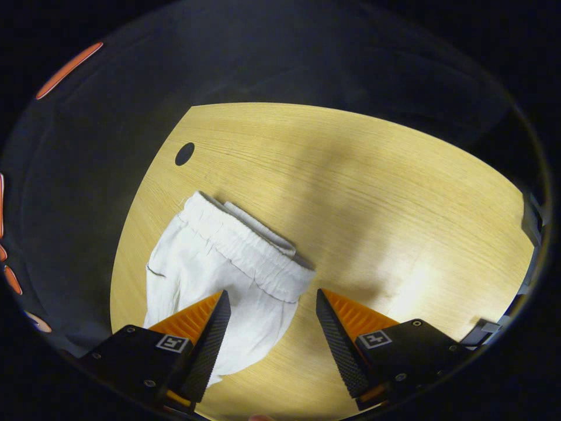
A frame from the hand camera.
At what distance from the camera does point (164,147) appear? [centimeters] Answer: It's 35.5 centimeters away.
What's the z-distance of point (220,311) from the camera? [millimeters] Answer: About 110 millimeters from the camera.
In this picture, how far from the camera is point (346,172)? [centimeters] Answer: Roughly 18.8 centimeters.
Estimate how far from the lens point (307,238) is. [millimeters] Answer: Its depth is about 181 millimeters.
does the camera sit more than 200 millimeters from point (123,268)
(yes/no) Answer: Yes
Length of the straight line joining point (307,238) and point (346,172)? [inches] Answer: 3.5 inches
